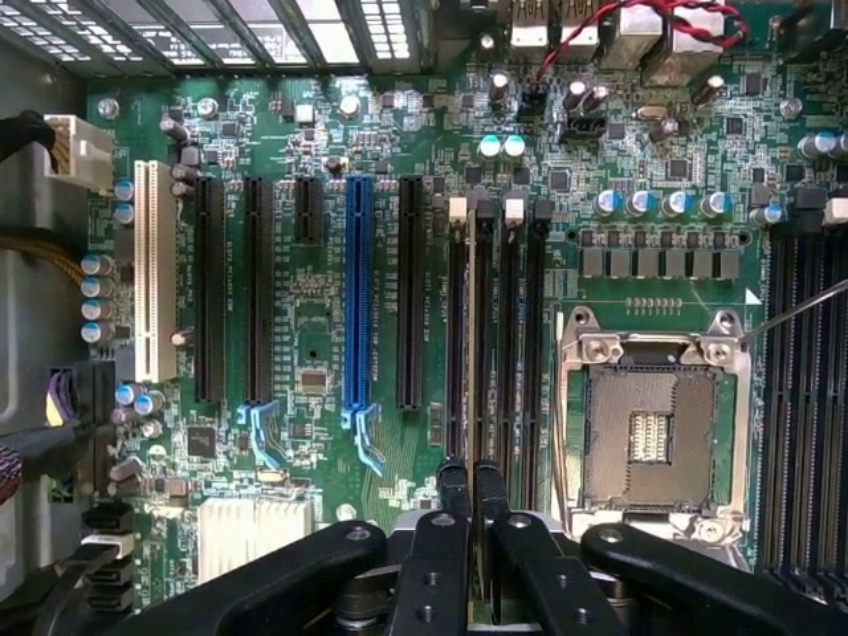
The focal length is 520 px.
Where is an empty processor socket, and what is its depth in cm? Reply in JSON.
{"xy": [649, 437], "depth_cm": 20.5}
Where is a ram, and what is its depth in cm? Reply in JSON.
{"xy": [473, 343], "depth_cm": 20.3}
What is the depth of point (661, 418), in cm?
20.5
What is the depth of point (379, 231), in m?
0.209
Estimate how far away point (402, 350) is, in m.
0.206
